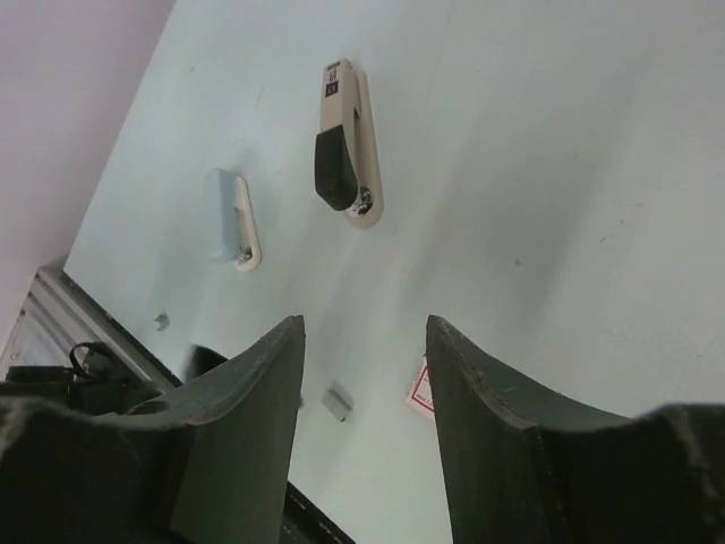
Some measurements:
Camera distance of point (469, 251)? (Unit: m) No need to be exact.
0.34 m or so.

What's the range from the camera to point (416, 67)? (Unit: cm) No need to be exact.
The camera is 39 cm from point (416, 67).

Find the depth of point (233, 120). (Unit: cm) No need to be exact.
It's roughly 51 cm from the lens.

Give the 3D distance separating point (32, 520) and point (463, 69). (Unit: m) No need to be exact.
Around 0.40 m.

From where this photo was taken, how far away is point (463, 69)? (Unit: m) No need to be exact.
That's 0.37 m.

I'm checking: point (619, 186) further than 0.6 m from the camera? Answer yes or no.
no

